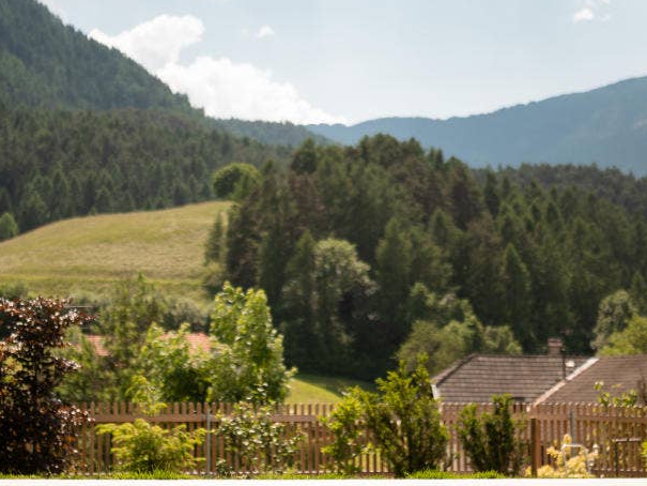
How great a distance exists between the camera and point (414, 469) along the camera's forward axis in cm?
1535

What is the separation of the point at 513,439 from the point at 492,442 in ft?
1.23

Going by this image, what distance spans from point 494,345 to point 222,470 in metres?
65.8

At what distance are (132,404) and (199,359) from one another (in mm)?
2882

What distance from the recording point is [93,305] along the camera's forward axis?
65335 millimetres

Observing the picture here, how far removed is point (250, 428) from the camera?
628 inches

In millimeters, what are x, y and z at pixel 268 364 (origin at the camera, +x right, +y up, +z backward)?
(-1081, -2404, -19399)

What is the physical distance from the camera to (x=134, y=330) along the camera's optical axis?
104 feet

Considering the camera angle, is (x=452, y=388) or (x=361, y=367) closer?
(x=452, y=388)

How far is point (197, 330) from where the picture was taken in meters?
72.9

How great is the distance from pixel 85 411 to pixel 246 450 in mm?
2649

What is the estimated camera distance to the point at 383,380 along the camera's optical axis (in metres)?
15.3

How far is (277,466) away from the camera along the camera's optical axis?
52.5ft

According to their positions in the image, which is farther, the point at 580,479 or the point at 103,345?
the point at 103,345

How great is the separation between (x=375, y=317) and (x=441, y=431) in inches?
2532

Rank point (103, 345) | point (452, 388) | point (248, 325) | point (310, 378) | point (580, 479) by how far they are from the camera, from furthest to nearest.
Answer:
point (310, 378)
point (452, 388)
point (103, 345)
point (248, 325)
point (580, 479)

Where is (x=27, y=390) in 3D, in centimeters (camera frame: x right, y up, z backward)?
(-458, -227, -1516)

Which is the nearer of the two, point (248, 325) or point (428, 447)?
point (428, 447)

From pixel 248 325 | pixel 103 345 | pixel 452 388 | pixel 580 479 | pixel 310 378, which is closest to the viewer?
pixel 580 479

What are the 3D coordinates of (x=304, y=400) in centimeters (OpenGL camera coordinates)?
(-114, -934, -5796)

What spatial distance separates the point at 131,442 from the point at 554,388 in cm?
2492

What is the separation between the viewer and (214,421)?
15992 mm

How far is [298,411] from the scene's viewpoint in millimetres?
16270
